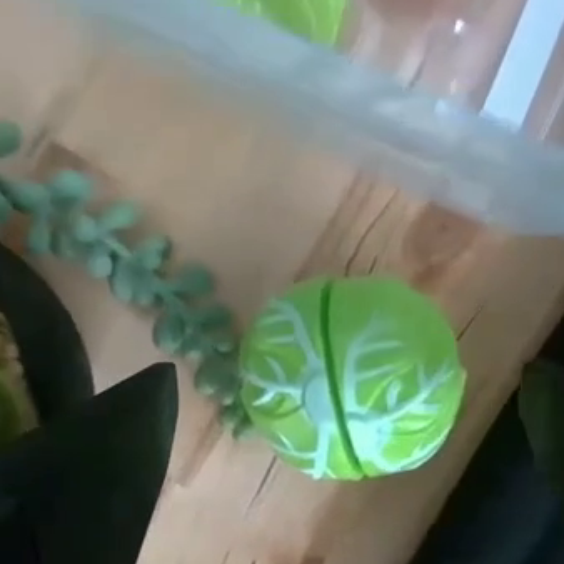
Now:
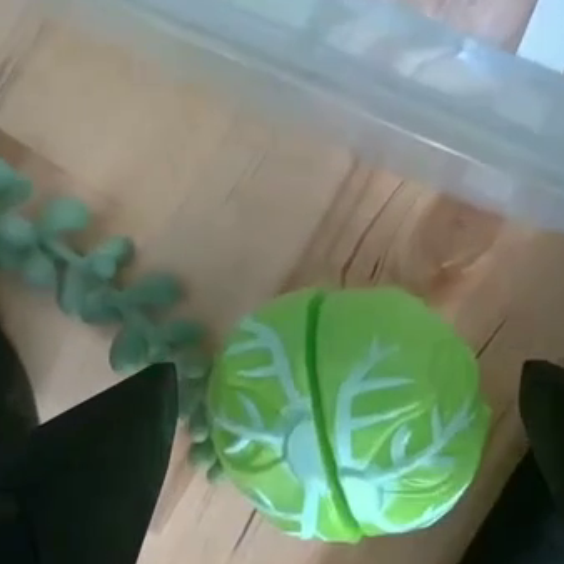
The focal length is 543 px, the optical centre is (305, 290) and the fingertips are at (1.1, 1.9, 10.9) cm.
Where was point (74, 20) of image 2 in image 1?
[123, 58]
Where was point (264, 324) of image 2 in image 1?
[287, 302]
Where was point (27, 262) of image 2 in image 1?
[90, 256]
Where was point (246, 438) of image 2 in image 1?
[271, 390]
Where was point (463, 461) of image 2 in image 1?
[444, 407]
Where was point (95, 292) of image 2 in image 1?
[142, 281]
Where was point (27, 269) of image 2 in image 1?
[89, 261]
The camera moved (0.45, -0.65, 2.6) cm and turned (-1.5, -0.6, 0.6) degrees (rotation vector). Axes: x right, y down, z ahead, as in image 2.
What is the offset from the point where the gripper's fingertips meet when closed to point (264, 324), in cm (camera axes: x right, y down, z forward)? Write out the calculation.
Match in image 1: (287, 302)
Lens distortion: small
With the camera's turn undone = (287, 302) rotated by (1.5, 0.6, -0.6) degrees = (293, 288)
Disparity in y = 288 - 324 = -36 px
Pixels from centre = 288 - 290 = -2 px
Depth = (focal length · move down - pixels from centre · move ahead) / disparity = (543 · (-0.65) - (-2) · 2.6) / (-36) = (-352.95 - (-5.2)) / (-36) = -347.75 / (-36) = 9.7 cm
Right of the camera = (x - centre x) · depth / focal length = (264 - 305) · 9.7 / 543 = -0.7 cm
Down from the camera = (y - centre y) · depth / focal length = (324 - 290) · 9.7 / 543 = 0.6 cm
From the fingertips = (right, down, depth) - fingertips = (-0.7, 0.6, 9.7) - (1.1, 1.9, 10.9) = (-1.8, -1.3, -1.2) cm
Would the fingertips close on that exact spot? maybe
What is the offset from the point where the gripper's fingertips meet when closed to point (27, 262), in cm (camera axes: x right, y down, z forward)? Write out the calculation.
Match in image 1: (90, 256)
Lens distortion: small
With the camera's turn undone = (90, 256) rotated by (1.5, 0.6, -0.6) degrees = (96, 244)
Disparity in x = 96 - 27 = 69 px
Pixels from centre = 96 - 305 = -209 px
Depth = (focal length · move right - pixels from centre · move ahead) / disparity = (543 · 0.45 - (-209) · 2.6) / 69 = (244.35 - (-543.4)) / 69 = 787.75 / 69 = 11.4 cm
Right of the camera = (x - centre x) · depth / focal length = (27 - 305) · 11.4 / 543 = -5.8 cm
Down from the camera = (y - centre y) · depth / focal length = (262 - 290) · 11.4 / 543 = -0.6 cm
From the fingertips = (right, down, depth) - fingertips = (-5.8, -0.6, 11.4) - (1.1, 1.9, 10.9) = (-6.9, -2.5, 0.5) cm
Would the fingertips close on that exact spot? no
